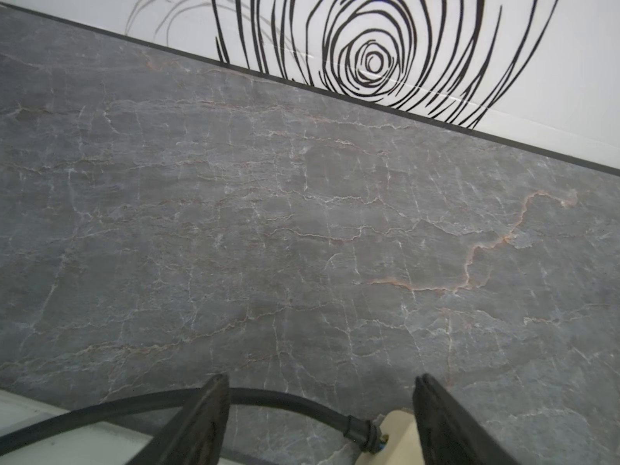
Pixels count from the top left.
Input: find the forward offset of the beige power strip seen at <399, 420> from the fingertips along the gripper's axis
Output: The beige power strip seen at <399, 420> lies ahead of the gripper tips, along the gripper axis, by 2.1 centimetres.
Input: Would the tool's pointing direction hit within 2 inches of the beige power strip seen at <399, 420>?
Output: No
